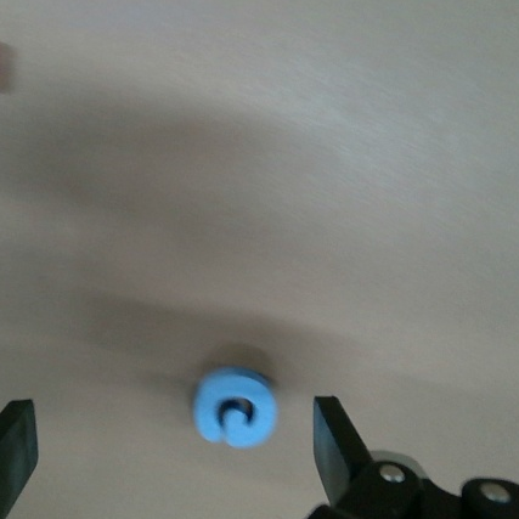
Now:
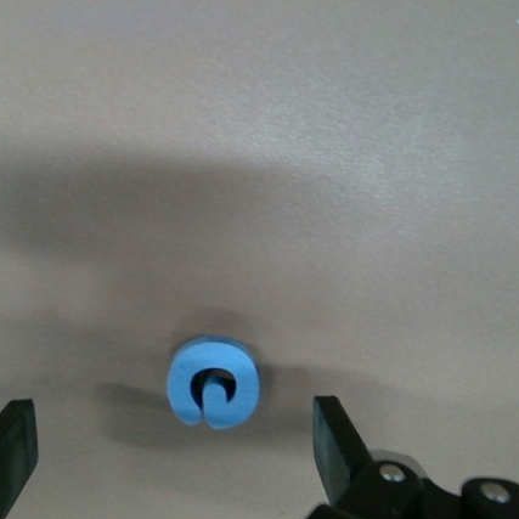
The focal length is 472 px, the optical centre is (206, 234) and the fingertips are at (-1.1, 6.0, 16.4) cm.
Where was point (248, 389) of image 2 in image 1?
[265, 416]
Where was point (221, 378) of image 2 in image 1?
[241, 406]
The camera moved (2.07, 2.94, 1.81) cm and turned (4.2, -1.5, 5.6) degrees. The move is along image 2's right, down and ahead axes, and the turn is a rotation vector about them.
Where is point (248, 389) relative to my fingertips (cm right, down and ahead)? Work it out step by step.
Same point in image 1: (265, 416)
Lens distortion: small
With the camera's turn undone = (265, 416) rotated by (-4.2, 1.5, -5.6) degrees = (300, 450)
Shift in y = 450 - 389 = 61 px
Pixels from centre = 450 - 234 = 216 px
Depth = (focal length * move down - pixels from centre * move ahead) / shift = (472 * 2.94 - 216 * 1.81) / 61 = (1387.68 - 390.96) / 61 = 996.72 / 61 = 16.3 cm
Right of the camera = (x - centre x) * depth / focal length = (248 - 206) * 16.3 / 472 = 1.5 cm
Down from the camera = (y - centre y) * depth / focal length = (389 - 234) * 16.3 / 472 = 5.4 cm
Offset = (right, down, depth) - fingertips = (1.5, 5.4, 16.3) - (-1.1, 6.0, 16.4) = (2.6, -0.6, -0.1) cm
Between the fingers? maybe
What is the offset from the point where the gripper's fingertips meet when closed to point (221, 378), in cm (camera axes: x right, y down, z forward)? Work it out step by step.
Same point in image 1: (241, 406)
Lens distortion: small
With the camera's turn undone = (241, 406) rotated by (-4.2, 1.5, -5.6) degrees = (274, 442)
Shift in y = 442 - 378 = 64 px
Pixels from centre = 442 - 234 = 208 px
Depth = (focal length * move down - pixels from centre * move ahead) / shift = (472 * 2.94 - 208 * 1.81) / 64 = (1387.68 - 376.48) / 64 = 1011.2 / 64 = 15.8 cm
Right of the camera = (x - centre x) * depth / focal length = (221 - 206) * 15.8 / 472 = 0.5 cm
Down from the camera = (y - centre y) * depth / focal length = (378 - 234) * 15.8 / 472 = 4.8 cm
Offset = (right, down, depth) - fingertips = (0.5, 4.8, 15.8) - (-1.1, 6.0, 16.4) = (1.6, -1.2, -0.6) cm
Between the fingers? maybe
